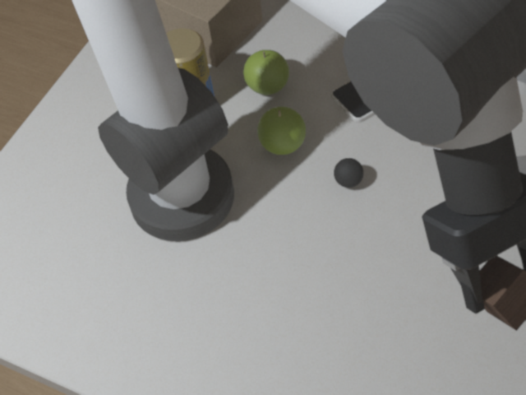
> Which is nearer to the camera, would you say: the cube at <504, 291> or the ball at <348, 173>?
The cube.
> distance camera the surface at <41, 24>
242 centimetres.
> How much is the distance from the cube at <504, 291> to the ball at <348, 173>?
46 centimetres.
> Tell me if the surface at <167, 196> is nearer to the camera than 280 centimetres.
Yes.
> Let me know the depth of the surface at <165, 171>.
105 centimetres.
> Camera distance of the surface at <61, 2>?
246 centimetres.
